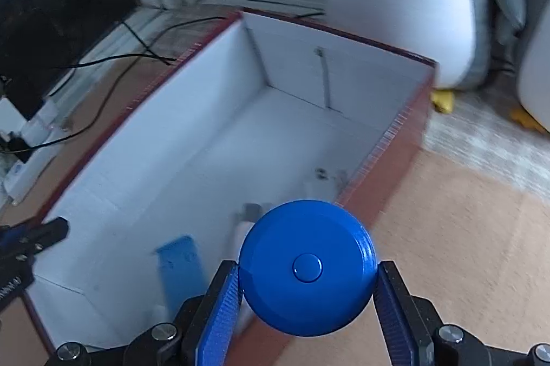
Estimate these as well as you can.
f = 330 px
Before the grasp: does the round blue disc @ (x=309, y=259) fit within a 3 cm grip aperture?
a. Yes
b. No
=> b.
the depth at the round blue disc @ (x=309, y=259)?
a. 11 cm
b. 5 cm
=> a.
